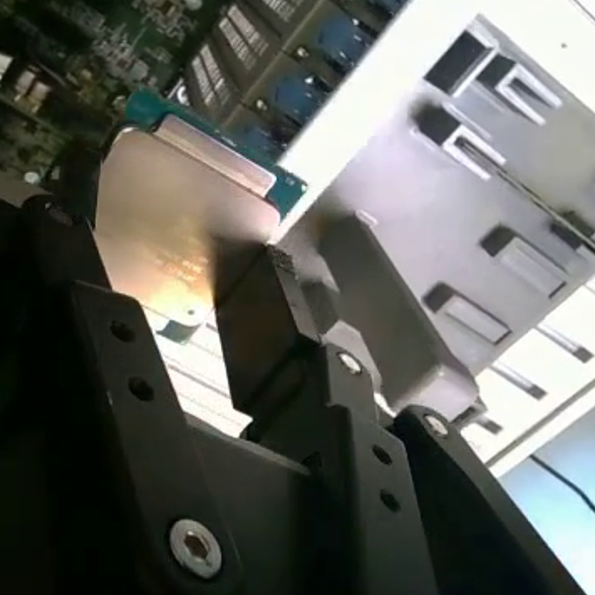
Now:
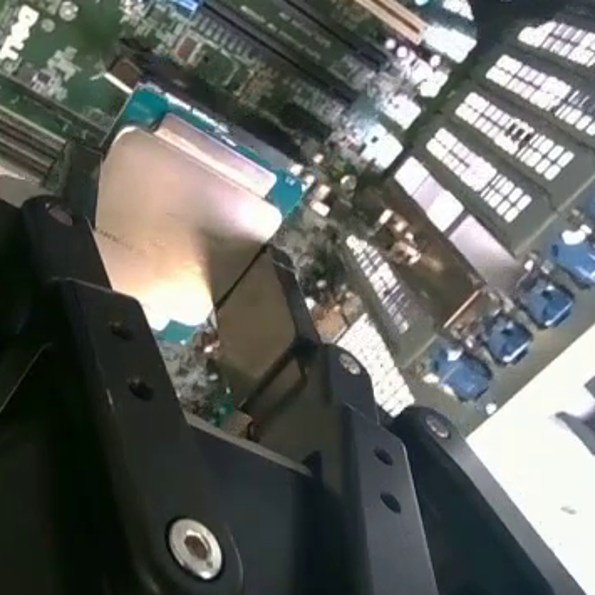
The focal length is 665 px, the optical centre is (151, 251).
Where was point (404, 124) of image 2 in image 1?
[177, 42]
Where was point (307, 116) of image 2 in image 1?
[70, 26]
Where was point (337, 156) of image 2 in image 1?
[105, 74]
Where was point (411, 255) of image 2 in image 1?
hidden
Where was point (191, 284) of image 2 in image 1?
moved
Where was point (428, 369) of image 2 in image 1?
hidden
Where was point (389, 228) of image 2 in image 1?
hidden
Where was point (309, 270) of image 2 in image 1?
hidden
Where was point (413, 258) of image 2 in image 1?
hidden
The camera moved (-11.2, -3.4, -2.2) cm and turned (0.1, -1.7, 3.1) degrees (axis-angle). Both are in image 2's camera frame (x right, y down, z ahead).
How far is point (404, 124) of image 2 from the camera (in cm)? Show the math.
Same point in image 1: (177, 42)
Lens distortion: small
Without the rotation = (177, 42) rotated by (-0.1, 1.7, -3.1) degrees = (185, 41)
Disparity in x = 185 - 404 = -219 px
Pixels from centre = 185 - 151 = 34 px
Depth = (focal length × move right - pixels from centre × move ahead) / disparity = (665 × (-11.2) - 34 × (-2.2)) / (-219) = (-7448 - (-74.8)) / (-219) = -7373.2 / (-219) = 33.7 cm
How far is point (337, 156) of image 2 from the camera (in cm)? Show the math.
Same point in image 1: (105, 74)
Lens distortion: small
Without the rotation = (105, 74) rotated by (-0.1, 1.7, -3.1) degrees = (115, 78)
Disparity in x = 115 - 337 = -222 px
Pixels from centre = 115 - 151 = -36 px
Depth = (focal length × move right - pixels from centre × move ahead) / disparity = (665 × (-11.2) - (-36) × (-2.2)) / (-222) = (-7448 - 79.2) / (-222) = -7527.2 / (-222) = 33.9 cm
